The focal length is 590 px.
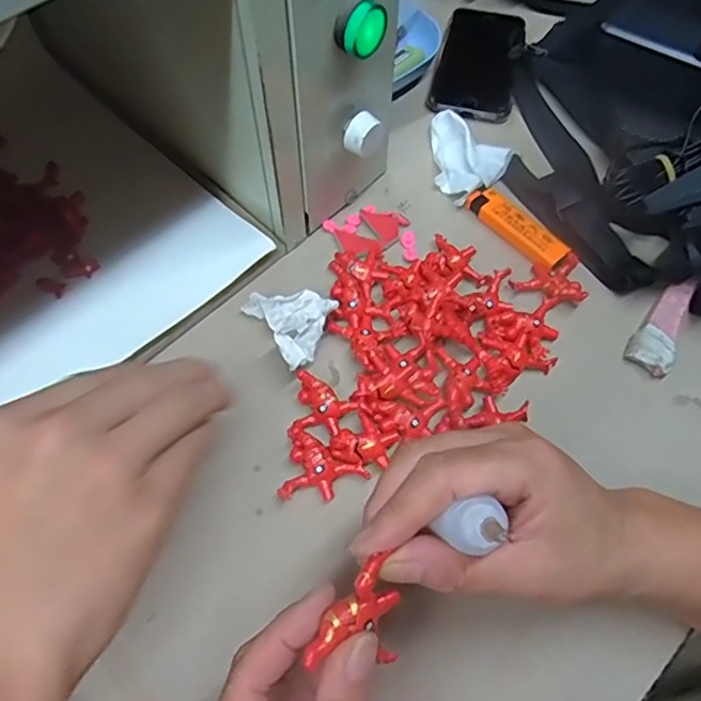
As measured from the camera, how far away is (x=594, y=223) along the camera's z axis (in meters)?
0.410

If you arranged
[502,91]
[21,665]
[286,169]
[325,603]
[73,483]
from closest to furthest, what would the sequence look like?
[21,665], [73,483], [325,603], [286,169], [502,91]

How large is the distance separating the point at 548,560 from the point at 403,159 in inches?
14.22

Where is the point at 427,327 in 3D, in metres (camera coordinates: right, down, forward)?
(0.047, -0.014, 0.364)

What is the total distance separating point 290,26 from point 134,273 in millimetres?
186

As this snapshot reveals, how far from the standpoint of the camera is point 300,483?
330 millimetres

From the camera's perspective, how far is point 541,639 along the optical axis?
30.7cm

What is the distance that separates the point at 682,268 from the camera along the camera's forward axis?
38.1 cm

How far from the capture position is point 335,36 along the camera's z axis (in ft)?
1.015

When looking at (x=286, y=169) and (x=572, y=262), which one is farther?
(x=572, y=262)

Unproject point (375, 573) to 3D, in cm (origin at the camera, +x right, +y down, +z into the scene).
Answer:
(0.9, 8.4, 22.7)

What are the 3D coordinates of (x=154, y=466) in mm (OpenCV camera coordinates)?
(-78, 46, 237)

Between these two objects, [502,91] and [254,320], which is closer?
[254,320]

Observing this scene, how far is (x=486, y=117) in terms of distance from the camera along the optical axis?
0.479 m

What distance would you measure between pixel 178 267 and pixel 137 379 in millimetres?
151

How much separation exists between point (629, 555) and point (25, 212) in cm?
41.1

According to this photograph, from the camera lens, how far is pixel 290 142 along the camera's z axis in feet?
1.104

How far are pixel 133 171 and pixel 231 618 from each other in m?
0.315

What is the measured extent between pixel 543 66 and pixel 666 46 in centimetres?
9.1

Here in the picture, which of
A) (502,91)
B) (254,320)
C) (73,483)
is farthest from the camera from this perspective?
(502,91)

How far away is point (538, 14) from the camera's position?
0.553 metres

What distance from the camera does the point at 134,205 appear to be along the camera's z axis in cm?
41.7

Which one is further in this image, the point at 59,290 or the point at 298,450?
the point at 59,290
